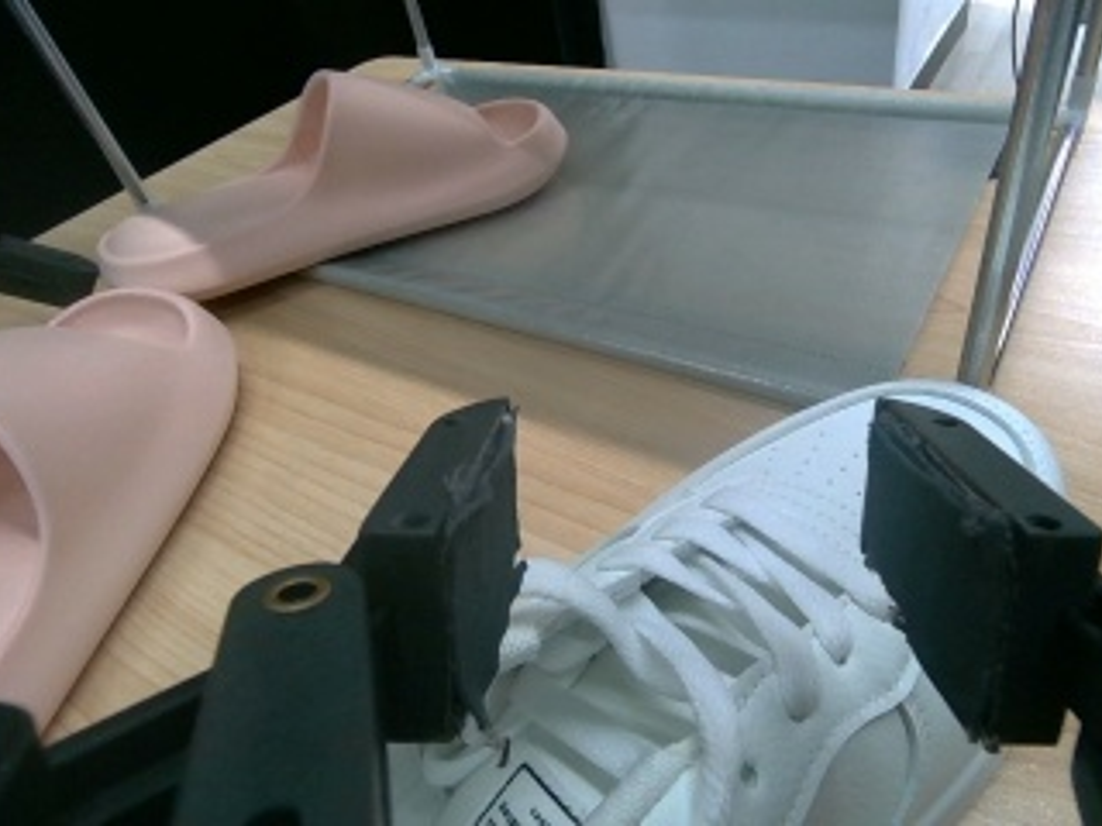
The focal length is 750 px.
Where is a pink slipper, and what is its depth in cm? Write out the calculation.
Position in the image: (404, 163)
Edges: (106, 234), (534, 103)
Size in pixels = sqrt((534 - 106)**2 + (234 - 103)**2) = 448 px
Actual size ~ 23.8 cm
Depth = focal length * actual size / size in pixels = 750 * 23.8 / 448 = 39.8 cm
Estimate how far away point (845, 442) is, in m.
0.191
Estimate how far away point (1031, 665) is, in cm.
7.2
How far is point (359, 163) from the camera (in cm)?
38.2
